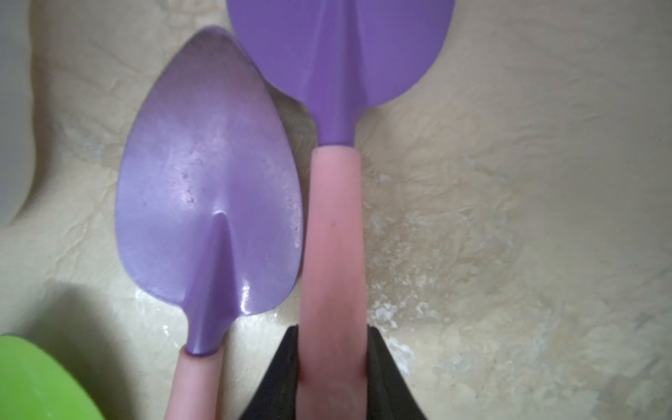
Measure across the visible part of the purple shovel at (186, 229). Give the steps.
Physical size ≈ 7.6 cm
Opposite edges: (118, 249), (300, 197)
Size in the image = √((300 - 118)² + (249 - 197)²) = 189 px
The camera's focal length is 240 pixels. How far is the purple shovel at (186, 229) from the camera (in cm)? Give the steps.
Distance = focal length × physical size / size in the image = 240 × 7.6 / 189 = 9.7 cm
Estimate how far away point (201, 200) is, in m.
0.096
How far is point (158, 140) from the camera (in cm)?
8.6
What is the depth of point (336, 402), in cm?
6.4
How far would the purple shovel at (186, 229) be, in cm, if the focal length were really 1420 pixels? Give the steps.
Distance = focal length × physical size / size in the image = 1420 × 7.6 / 189 = 57.1 cm
